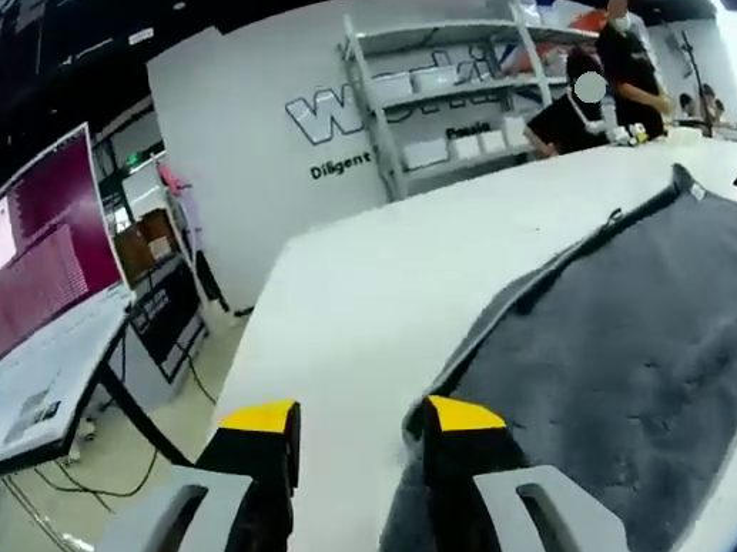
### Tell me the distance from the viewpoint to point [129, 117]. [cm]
roughly 224.5 centimetres

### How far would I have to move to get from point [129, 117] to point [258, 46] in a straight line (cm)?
roughly 177.2 centimetres

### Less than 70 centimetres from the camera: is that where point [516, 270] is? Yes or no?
yes

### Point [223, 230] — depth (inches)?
roughly 91.9 inches

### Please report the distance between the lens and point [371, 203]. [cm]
roughly 263.4 centimetres

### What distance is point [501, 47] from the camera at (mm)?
roughly 2263 millimetres

